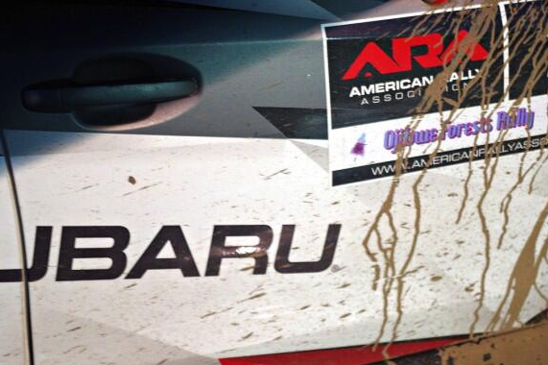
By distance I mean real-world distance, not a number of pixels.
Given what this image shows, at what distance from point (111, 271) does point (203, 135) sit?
11.7 inches

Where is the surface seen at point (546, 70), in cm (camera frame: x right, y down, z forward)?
(55, -22, 171)

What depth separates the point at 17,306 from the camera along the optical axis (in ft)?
4.99

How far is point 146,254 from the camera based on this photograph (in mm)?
1550

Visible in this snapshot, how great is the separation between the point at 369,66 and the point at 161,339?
65 centimetres

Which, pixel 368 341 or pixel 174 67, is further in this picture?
pixel 368 341

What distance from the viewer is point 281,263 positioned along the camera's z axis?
1631 mm

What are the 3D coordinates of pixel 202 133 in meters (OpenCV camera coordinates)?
(-0.13, -0.09, 1.52)

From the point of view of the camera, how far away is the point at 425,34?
5.29 ft

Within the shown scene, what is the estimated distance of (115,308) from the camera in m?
1.57

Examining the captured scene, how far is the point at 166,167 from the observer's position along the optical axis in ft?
4.97

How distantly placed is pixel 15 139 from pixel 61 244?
20 cm

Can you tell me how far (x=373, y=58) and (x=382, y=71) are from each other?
1.2 inches

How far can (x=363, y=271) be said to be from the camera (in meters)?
1.69

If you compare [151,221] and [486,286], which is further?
[486,286]

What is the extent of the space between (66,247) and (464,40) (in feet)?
2.76

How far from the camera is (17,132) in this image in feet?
4.77

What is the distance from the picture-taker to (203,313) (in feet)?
5.33

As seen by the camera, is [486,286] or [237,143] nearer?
[237,143]

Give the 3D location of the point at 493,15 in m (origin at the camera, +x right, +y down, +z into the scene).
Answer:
(0.43, -0.32, 1.66)

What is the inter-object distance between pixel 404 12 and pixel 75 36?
606 mm
